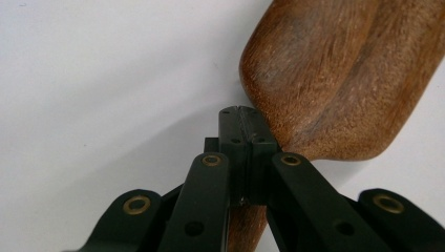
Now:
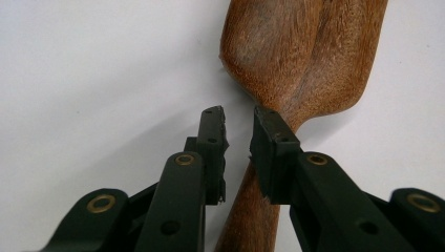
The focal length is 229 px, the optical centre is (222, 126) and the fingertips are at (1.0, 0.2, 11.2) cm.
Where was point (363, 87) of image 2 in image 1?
[389, 141]
